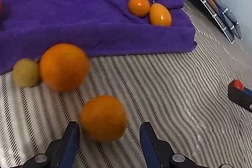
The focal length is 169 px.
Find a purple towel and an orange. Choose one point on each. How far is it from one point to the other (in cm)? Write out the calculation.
Purple towel: at (58, 8), depth ≈ 19.0 cm
Orange: at (104, 118), depth ≈ 11.1 cm
Difference in the image plane ≈ 13.2 cm
Depth difference = 19.0 - 11.1 = 7.9 cm
Total distance = √(difference in the image plane² + depth difference²) = √(13.2² + 7.9²) = 15.4 cm
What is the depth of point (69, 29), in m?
0.132
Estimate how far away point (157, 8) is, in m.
0.215
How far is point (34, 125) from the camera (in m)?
0.117
